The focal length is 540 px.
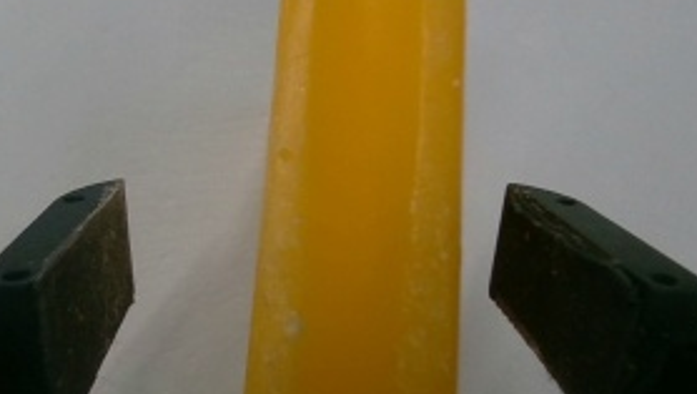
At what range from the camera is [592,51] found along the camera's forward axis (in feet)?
0.559

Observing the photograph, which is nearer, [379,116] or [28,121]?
[379,116]

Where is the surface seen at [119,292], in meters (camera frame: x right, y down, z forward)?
(-0.043, 0.018, 0.096)

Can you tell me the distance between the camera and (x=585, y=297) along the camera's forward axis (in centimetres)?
8.6

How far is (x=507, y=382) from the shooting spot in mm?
142

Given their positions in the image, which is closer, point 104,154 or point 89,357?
point 89,357

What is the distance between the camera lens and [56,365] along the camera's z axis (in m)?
0.070

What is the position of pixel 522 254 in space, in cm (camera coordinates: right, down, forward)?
(3.0, 1.0, 10.0)

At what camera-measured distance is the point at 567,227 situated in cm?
9.3

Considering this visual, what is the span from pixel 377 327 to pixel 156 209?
0.280ft

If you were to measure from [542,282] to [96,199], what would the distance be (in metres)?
0.078

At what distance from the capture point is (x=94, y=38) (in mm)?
147

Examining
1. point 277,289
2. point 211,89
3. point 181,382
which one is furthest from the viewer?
point 211,89

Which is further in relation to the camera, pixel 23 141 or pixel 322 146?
pixel 23 141

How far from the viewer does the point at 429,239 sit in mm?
79

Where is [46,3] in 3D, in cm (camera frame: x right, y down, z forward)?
(-8.6, -5.5, 14.7)

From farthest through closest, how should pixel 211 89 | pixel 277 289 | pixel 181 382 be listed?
1. pixel 211 89
2. pixel 181 382
3. pixel 277 289

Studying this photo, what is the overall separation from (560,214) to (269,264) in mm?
52

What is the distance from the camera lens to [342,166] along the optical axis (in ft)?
0.259

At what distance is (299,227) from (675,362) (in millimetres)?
54

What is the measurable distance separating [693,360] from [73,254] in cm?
8.8

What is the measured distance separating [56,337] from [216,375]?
0.065 m

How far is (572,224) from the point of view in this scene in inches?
3.66
